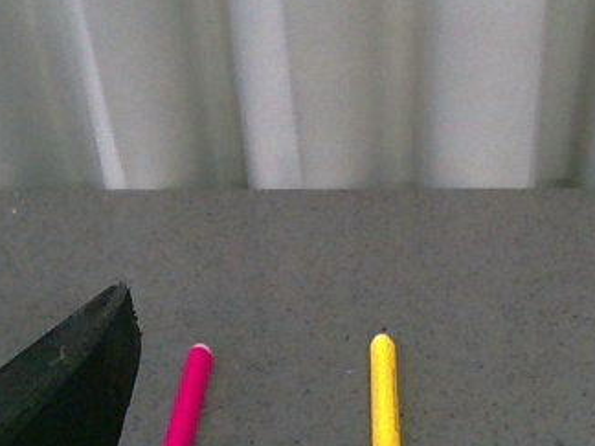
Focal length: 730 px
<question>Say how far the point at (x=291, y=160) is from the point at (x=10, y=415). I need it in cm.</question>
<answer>~56.1 centimetres</answer>
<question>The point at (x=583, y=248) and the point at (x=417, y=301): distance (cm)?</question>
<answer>~14.3 centimetres</answer>
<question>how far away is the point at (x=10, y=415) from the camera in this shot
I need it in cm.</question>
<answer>~7.8 centimetres</answer>
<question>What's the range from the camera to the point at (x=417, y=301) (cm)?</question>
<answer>~51.4 centimetres</answer>
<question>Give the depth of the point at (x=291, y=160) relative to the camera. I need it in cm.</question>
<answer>~63.4 centimetres</answer>
